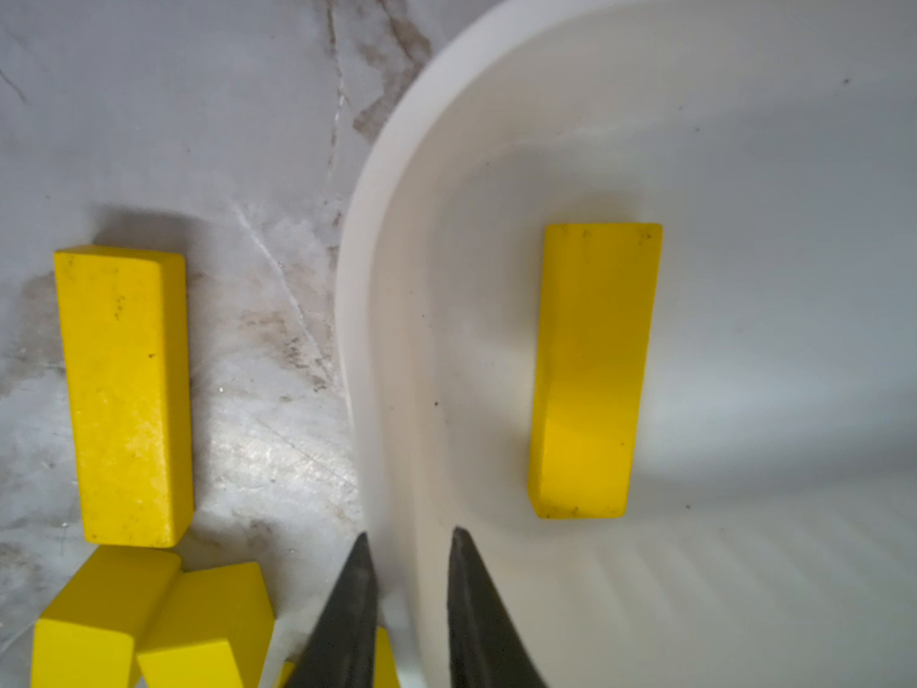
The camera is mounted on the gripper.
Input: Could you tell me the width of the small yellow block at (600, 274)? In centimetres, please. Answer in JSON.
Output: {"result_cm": 3.1}
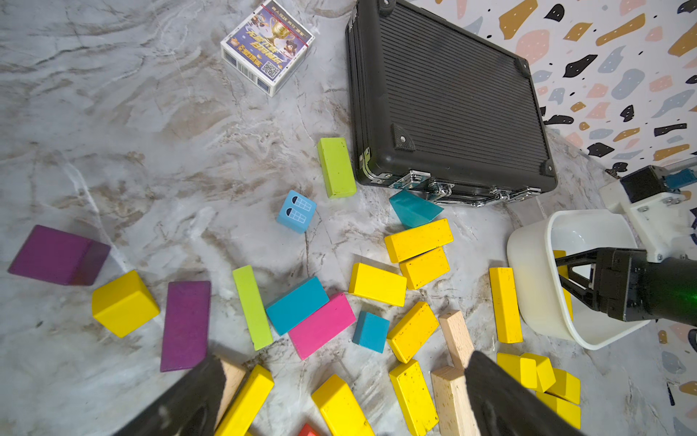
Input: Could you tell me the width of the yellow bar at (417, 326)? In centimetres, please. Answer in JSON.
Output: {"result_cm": 3.4}
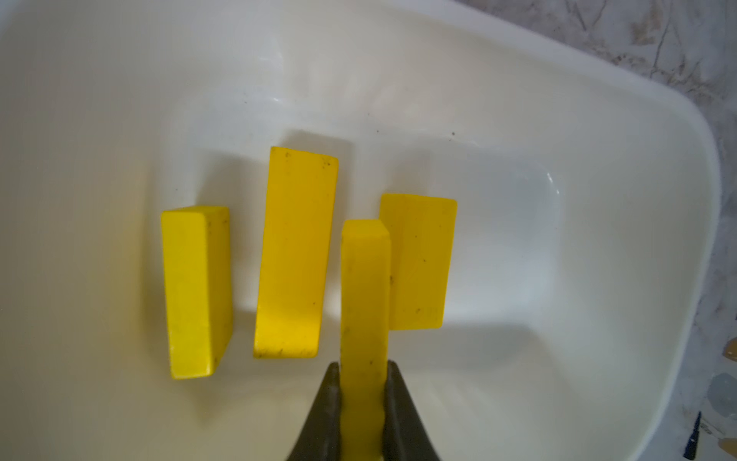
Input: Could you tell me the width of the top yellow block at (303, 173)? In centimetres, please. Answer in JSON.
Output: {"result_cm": 2.8}
